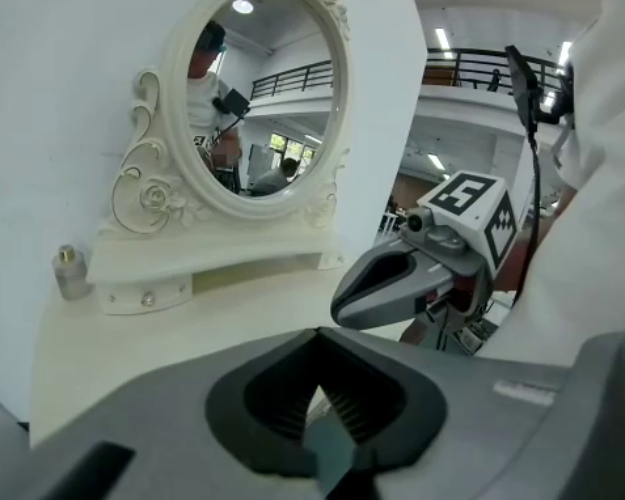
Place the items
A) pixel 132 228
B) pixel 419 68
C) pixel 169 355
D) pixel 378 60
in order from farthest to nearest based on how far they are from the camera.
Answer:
pixel 419 68, pixel 378 60, pixel 132 228, pixel 169 355

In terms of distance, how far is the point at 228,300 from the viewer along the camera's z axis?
1.424 feet

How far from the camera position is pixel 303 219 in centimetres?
67.9

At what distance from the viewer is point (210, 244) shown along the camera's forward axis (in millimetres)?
432

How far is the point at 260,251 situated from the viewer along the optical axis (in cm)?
48.9

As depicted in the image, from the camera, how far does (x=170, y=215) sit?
36.4 cm

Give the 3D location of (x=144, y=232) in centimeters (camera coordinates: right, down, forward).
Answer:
(-35.2, -3.3, 33.9)

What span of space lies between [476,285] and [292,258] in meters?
0.59

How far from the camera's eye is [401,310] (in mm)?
157

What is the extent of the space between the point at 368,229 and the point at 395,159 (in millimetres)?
445

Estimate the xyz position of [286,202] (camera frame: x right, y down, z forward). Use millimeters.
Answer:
(-79, -145, 582)

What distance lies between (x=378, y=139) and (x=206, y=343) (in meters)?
0.97

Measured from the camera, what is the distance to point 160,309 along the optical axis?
0.33 m

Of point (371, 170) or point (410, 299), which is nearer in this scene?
point (410, 299)

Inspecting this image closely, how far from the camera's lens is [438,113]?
2182mm

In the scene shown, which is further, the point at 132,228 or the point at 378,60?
the point at 378,60

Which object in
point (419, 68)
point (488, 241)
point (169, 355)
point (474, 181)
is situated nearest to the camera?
point (488, 241)

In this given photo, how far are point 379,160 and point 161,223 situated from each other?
93.1cm

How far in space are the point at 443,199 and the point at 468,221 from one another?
0.154 feet

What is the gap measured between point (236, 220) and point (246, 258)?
0.12 metres

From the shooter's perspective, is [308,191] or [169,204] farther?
[308,191]

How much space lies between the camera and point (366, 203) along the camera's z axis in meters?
0.97

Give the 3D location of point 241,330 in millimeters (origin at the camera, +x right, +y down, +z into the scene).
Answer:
(-142, 165, 375)
